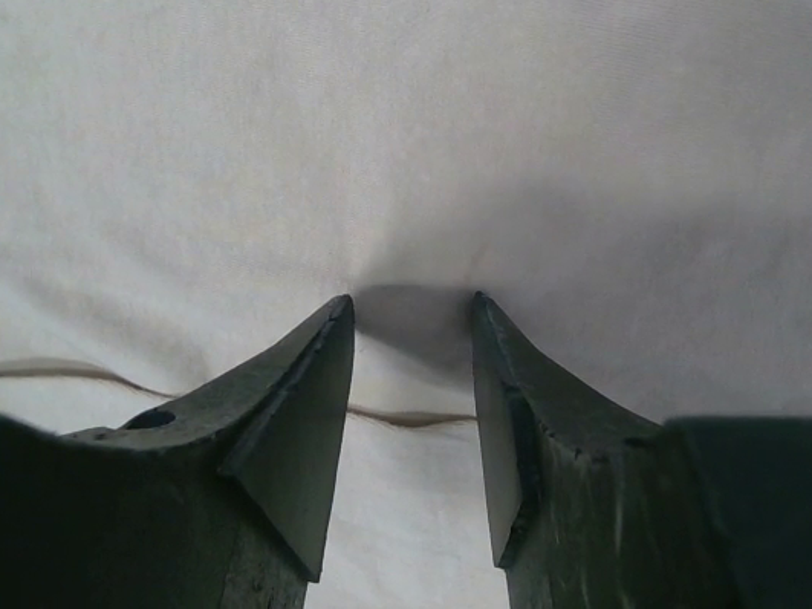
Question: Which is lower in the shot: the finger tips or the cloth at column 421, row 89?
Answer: the finger tips

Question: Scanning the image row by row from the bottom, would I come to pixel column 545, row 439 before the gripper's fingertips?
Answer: yes

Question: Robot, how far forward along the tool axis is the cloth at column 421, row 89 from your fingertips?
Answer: 3cm

